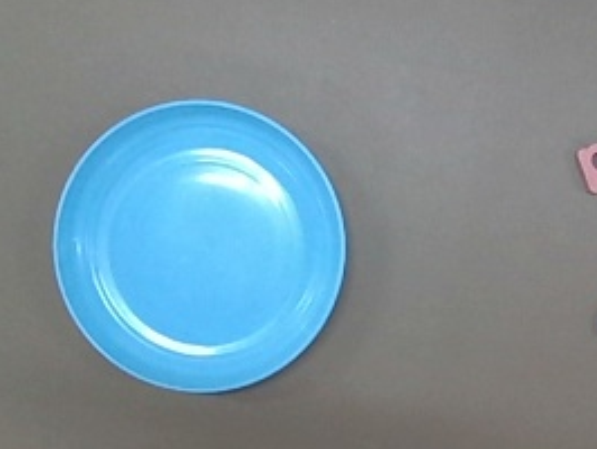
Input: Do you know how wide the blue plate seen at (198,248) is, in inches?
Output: 7.7
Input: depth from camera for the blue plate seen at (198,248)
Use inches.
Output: 23.9
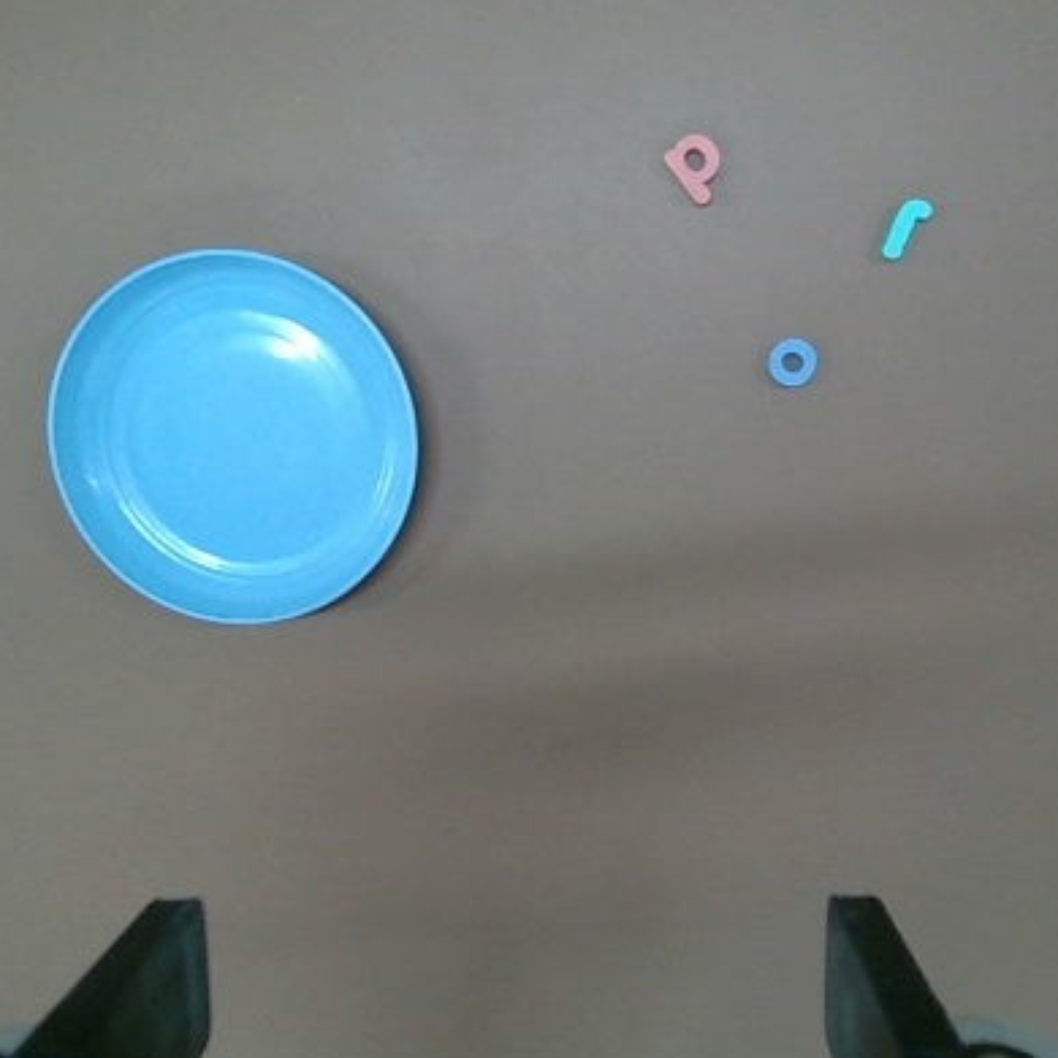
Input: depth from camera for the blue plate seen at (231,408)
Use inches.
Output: 22.3
